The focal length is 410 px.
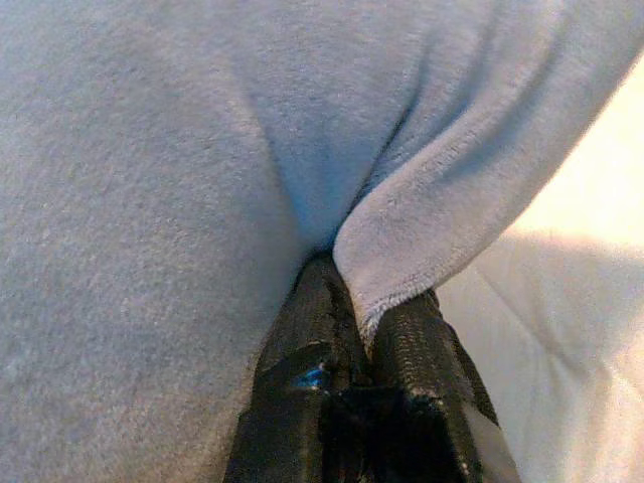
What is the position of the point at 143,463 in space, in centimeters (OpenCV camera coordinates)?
(-2.9, 3.7, 6.7)

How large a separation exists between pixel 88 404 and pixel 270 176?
0.160 ft

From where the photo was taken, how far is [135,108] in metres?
0.07

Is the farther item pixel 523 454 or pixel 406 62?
pixel 523 454

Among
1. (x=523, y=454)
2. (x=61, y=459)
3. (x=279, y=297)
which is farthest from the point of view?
(x=523, y=454)

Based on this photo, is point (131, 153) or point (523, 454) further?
point (523, 454)

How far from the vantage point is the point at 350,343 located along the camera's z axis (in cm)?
6.8

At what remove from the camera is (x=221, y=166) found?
0.240ft

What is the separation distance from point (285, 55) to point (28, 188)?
0.05m

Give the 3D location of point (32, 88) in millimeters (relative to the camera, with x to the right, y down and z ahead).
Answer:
(-49, -25, 69)

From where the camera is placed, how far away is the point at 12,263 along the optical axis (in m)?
0.06

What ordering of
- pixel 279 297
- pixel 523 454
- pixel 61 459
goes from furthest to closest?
pixel 523 454 > pixel 279 297 > pixel 61 459

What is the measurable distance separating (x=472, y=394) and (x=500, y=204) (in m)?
0.04

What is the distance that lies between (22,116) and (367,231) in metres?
0.06

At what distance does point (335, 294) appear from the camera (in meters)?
0.07

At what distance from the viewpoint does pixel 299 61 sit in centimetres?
7.6

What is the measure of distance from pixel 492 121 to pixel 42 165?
0.08 meters

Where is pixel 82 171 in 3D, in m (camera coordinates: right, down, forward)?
(-0.040, -0.011, 0.067)

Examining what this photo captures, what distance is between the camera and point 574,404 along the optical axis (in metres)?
0.26

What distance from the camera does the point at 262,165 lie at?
0.253 feet

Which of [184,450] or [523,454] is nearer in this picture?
[184,450]

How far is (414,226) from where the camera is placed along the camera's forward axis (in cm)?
7.9
